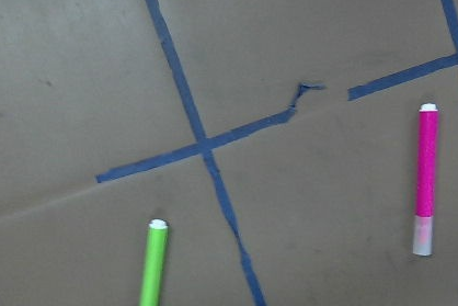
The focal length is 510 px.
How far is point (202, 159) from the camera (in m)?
0.453
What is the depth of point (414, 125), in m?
0.450
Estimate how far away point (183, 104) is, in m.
0.445
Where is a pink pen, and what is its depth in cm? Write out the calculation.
Pixel: (427, 113)
Edge pixels: (421, 255), (429, 103)
Span in the image = √((429 − 421)² + (255 − 103)²) = 152 px
Actual span ≈ 13.4 cm
Depth = focal length × actual span / span in the image = 510 × 13.4 / 152 = 45.0 cm
